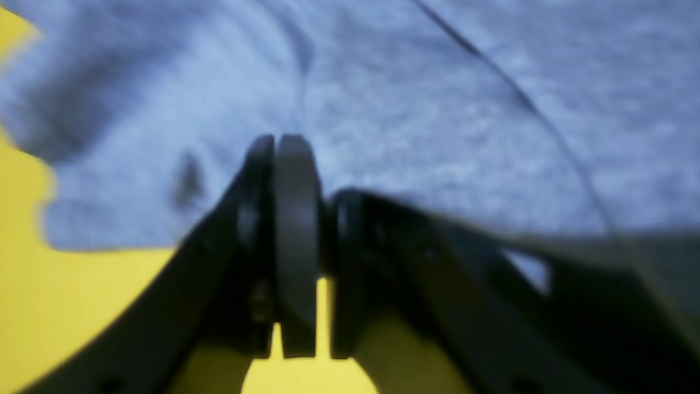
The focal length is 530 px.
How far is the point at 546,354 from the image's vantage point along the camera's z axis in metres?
0.065

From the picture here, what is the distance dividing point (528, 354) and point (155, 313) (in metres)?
0.047

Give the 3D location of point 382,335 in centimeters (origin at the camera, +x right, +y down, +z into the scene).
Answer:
(0.5, 2.3, 8.8)

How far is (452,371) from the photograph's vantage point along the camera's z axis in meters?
0.065

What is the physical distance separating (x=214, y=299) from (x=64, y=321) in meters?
0.182

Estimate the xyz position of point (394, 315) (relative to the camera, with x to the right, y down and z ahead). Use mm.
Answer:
(7, 18, 82)

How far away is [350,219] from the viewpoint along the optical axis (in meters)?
0.093

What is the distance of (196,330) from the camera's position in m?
0.066

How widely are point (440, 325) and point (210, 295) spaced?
0.103ft

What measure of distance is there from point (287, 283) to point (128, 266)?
0.137 metres

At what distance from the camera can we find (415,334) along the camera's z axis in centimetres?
7.5

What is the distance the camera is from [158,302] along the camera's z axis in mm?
70

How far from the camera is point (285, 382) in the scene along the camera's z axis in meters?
0.175

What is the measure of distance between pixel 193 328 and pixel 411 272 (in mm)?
32

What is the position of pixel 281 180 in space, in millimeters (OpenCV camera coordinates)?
(-13, -3, 95)

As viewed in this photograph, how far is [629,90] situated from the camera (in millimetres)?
115

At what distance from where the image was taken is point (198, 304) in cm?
7.0
